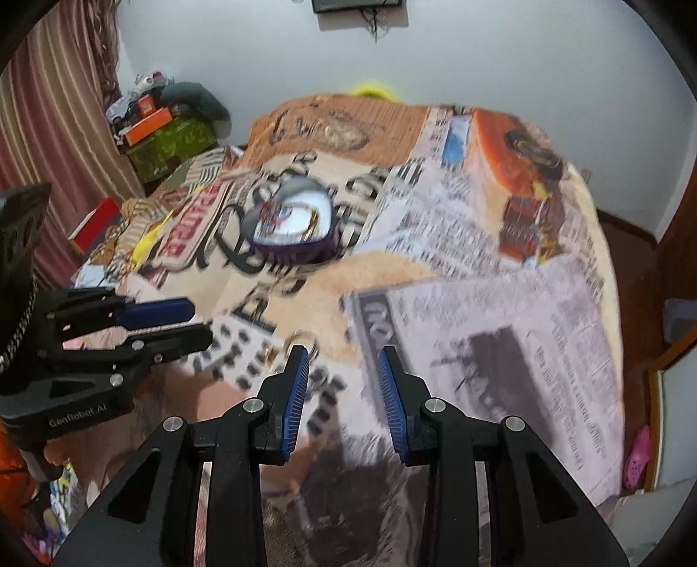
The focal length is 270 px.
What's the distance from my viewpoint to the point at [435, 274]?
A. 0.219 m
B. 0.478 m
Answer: A.
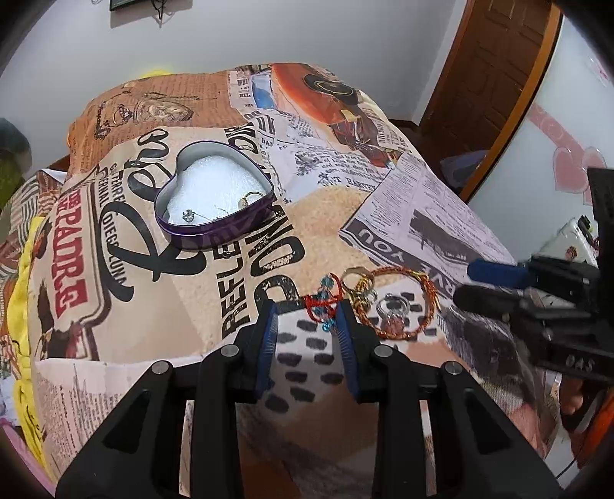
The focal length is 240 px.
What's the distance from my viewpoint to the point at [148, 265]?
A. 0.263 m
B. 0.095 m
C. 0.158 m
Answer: C.
